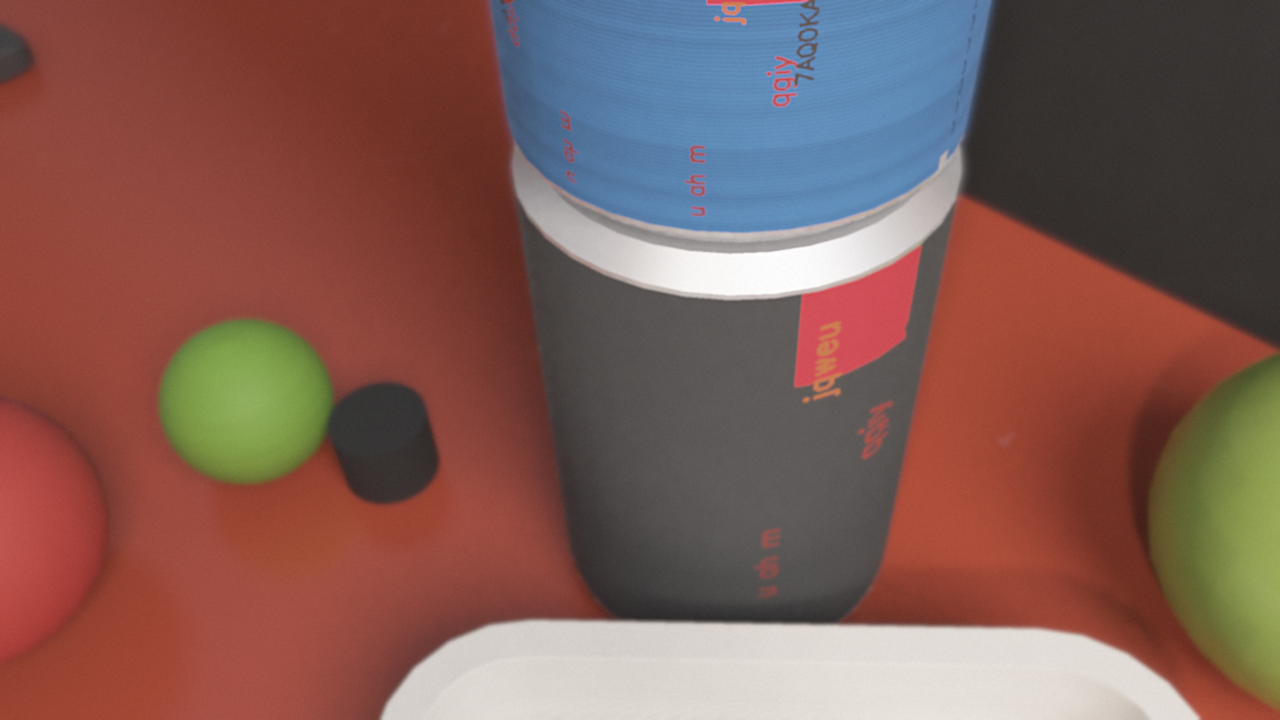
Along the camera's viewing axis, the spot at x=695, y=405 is 0.17 m out.
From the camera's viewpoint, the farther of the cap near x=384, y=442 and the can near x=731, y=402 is the cap.
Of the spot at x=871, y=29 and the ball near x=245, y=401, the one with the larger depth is the ball near x=245, y=401.
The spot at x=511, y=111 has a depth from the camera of 0.17 m.
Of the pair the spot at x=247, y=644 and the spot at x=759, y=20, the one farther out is the spot at x=247, y=644.
